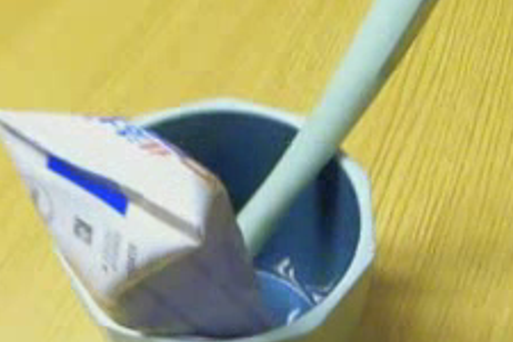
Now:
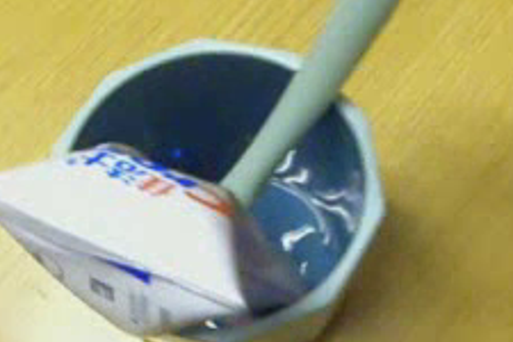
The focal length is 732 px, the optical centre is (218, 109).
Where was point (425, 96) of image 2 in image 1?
hidden
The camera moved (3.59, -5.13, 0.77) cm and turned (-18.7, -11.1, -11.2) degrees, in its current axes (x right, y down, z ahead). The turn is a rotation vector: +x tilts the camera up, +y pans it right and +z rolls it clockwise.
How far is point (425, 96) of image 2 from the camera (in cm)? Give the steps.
Match in image 1: hidden, so can't triangulate
Depth by eye ~ 27.2 cm
